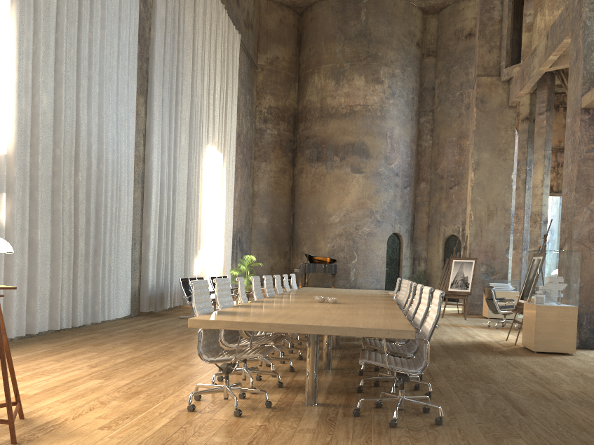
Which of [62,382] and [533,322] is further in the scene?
[533,322]

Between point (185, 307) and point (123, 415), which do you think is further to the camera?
point (185, 307)

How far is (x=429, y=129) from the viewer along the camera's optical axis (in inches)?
1013

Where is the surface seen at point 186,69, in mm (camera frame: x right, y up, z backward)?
(-2660, 3654, -15235)

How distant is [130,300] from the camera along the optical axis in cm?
1229

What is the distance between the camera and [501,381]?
6.55 m

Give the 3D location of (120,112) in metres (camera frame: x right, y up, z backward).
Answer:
(-3.20, 1.98, -11.44)

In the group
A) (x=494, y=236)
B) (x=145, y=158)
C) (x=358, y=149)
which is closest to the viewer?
(x=145, y=158)

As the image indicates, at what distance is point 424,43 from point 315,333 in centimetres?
2375

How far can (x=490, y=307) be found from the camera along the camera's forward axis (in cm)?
1312

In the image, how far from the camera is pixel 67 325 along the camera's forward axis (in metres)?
9.37

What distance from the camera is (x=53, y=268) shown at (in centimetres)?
897

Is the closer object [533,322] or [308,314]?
[308,314]

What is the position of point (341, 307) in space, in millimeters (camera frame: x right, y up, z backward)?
(454, -870, -6272)

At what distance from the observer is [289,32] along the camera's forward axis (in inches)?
1020

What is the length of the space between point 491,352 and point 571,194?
3158 millimetres

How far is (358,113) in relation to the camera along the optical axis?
2414 centimetres

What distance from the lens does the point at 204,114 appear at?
55.2ft

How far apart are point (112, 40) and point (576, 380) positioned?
9095 mm

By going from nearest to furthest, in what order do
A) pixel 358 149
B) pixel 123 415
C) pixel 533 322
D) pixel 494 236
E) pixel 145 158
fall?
pixel 123 415, pixel 533 322, pixel 145 158, pixel 494 236, pixel 358 149

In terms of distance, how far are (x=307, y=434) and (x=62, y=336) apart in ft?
19.3

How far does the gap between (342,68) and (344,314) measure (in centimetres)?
2024

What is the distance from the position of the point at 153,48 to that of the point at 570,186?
855cm
